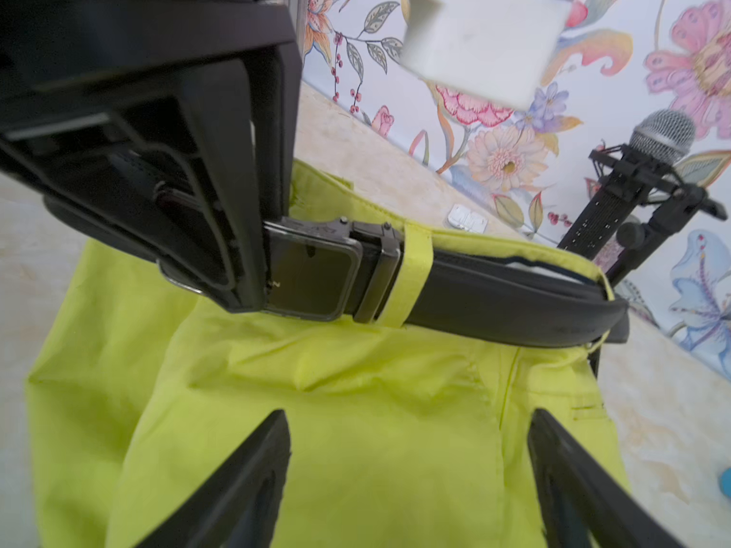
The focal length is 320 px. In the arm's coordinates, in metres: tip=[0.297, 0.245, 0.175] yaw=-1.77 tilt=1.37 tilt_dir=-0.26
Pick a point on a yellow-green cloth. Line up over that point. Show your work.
Yellow-green cloth: pixel (462, 389)
Spot straight below the gripper: below the picture
Gap right in the picture ≈ 0.057 m
Gap up in the picture ≈ 0.063 m
Picture right, in the arm's axes = (cos(yaw), sin(yaw)) = (cos(-1.77), sin(-1.77)) = (-0.198, -0.980)
Picture up, in the arm's axes = (-sin(yaw), cos(yaw)) = (0.980, -0.198)
Move = gap right × picture right + gap up × picture up = 0.057 × (-0.198, -0.980) + 0.063 × (0.980, -0.198) = (0.050, -0.068) m
Target = tip + move = (0.297, 0.245) + (0.050, -0.068) = (0.347, 0.177) m
Distance to move = √(0.050² + (-0.068)²) = 0.084 m
Lined up to begin with (within 0.02 m)? 0.084 ≥ 0.02, so no
